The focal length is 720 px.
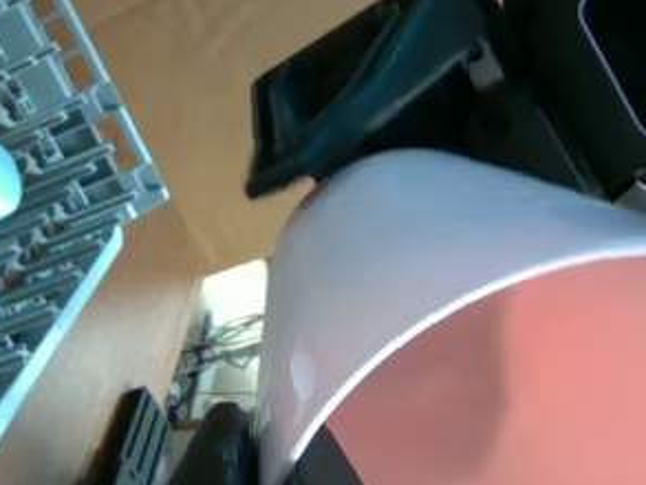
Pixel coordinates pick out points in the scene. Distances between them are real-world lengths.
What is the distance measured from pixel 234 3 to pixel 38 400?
0.538m

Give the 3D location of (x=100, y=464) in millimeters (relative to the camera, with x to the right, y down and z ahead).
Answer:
(-207, 204, 662)

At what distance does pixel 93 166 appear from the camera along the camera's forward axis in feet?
2.236

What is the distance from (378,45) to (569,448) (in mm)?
91

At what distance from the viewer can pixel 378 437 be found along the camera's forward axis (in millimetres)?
128

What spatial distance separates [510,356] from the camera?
0.129 metres

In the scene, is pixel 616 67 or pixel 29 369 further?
pixel 29 369

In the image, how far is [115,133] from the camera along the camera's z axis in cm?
85.3

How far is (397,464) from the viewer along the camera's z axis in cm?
12.8

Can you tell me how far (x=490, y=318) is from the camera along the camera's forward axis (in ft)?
0.425

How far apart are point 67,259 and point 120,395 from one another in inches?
6.79

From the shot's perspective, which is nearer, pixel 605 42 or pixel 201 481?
pixel 201 481

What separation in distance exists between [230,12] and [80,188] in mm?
339

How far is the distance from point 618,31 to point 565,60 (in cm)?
1.7

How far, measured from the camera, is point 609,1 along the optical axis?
17.1 centimetres

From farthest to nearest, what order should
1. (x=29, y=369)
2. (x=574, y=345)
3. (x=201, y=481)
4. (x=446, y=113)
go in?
(x=29, y=369), (x=446, y=113), (x=574, y=345), (x=201, y=481)

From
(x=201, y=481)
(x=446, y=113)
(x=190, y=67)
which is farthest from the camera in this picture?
(x=190, y=67)

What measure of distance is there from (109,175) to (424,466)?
645 millimetres

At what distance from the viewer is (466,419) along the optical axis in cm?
13.0

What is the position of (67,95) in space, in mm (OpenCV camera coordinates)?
(-256, -146, 688)

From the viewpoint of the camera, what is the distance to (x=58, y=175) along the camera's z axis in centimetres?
65.6

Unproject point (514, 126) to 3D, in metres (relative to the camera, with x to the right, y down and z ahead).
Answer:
(0.050, -0.031, 0.192)

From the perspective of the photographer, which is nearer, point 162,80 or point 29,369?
point 29,369
